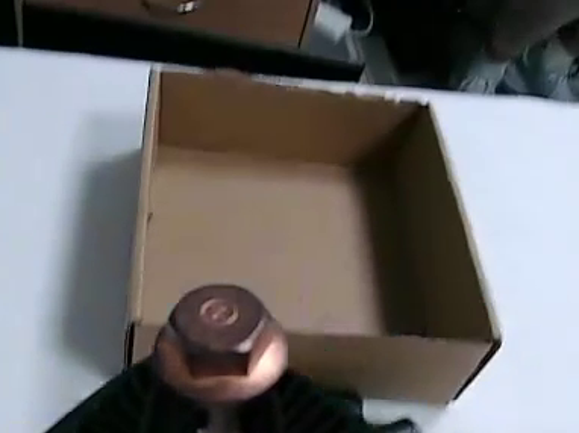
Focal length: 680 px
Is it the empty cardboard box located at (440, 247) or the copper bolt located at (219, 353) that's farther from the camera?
The empty cardboard box.
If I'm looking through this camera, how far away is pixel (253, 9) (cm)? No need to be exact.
About 122 cm.
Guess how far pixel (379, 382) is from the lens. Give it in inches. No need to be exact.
About 12 in.
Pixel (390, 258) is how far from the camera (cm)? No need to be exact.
About 37 cm.
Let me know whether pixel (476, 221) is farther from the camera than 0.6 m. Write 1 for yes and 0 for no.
0
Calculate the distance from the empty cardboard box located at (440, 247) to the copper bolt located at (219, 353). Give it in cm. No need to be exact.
About 24 cm.
